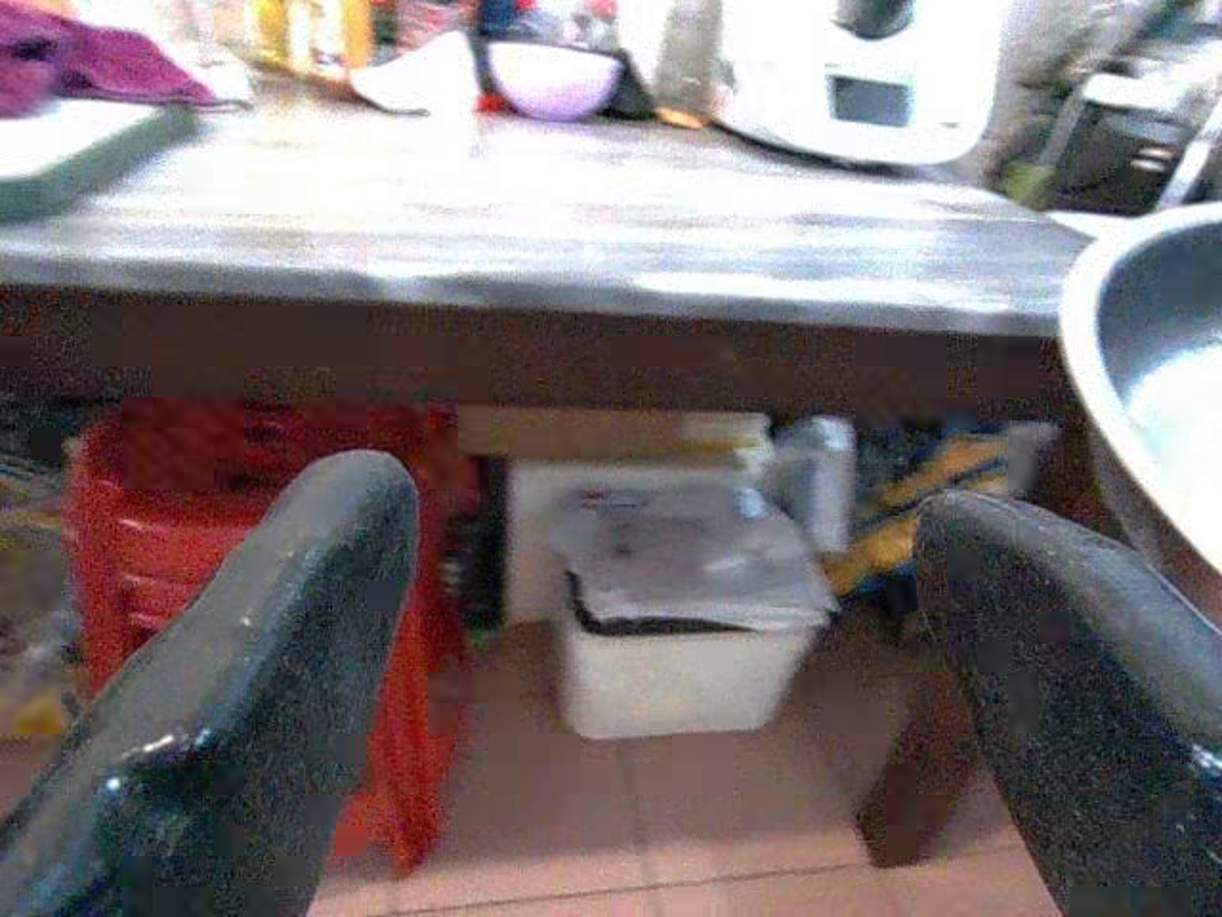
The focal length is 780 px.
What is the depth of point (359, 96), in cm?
79.7
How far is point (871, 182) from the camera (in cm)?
76.5
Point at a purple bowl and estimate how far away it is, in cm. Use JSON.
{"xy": [554, 85], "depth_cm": 81.1}
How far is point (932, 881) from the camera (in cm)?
93.3
